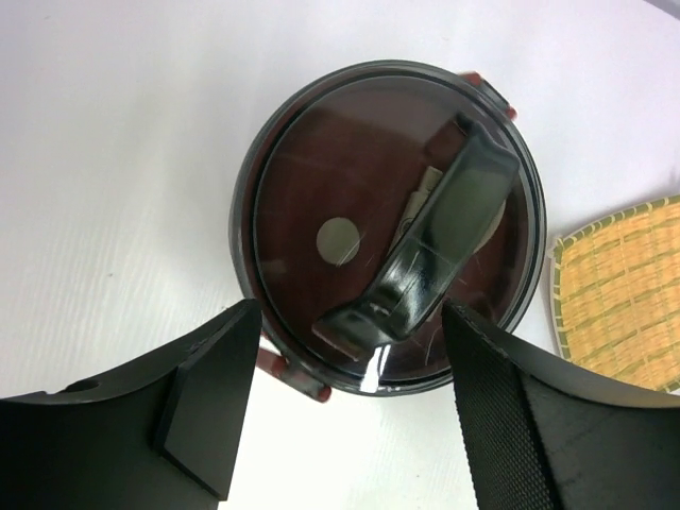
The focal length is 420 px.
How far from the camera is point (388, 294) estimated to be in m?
0.148

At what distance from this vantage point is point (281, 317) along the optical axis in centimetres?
17.4

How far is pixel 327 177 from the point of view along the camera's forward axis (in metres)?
0.186

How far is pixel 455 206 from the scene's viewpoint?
0.497 ft

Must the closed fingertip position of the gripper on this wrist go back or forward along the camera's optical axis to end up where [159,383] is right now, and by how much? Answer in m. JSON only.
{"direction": "back", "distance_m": 0.072}

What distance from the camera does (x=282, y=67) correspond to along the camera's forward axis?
335 millimetres

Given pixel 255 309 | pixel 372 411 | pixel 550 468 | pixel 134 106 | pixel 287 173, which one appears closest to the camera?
pixel 550 468

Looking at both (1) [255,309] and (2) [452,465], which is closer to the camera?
(1) [255,309]

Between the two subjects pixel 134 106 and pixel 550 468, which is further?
pixel 134 106

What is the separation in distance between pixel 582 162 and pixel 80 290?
0.469 meters

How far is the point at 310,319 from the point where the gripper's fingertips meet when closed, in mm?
35

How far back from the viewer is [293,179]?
18.3 cm

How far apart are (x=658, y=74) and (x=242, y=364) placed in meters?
0.536

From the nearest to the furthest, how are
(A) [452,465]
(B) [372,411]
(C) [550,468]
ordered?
(C) [550,468]
(B) [372,411]
(A) [452,465]

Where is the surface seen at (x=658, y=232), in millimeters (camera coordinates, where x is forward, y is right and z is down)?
(442, 337, -25)

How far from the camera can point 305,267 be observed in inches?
7.22

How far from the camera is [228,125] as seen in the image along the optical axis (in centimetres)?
32.6

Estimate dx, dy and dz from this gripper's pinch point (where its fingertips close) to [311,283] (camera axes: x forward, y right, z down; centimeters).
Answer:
(3.4, -1.6, -0.7)

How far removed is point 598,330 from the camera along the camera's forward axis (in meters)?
0.430

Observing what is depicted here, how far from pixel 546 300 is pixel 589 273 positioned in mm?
54

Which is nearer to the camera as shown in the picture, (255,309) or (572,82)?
(255,309)

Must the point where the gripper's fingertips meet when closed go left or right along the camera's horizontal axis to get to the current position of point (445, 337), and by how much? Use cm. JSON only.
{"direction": "right", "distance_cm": 3.4}

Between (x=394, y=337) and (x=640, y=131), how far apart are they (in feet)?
1.464

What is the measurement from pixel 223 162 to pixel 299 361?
0.682ft

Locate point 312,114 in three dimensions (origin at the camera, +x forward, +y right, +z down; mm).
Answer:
(183, -14, -62)

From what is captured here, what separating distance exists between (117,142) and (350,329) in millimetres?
256

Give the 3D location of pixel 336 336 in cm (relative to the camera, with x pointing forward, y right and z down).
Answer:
(15.4, -0.3, 3.0)
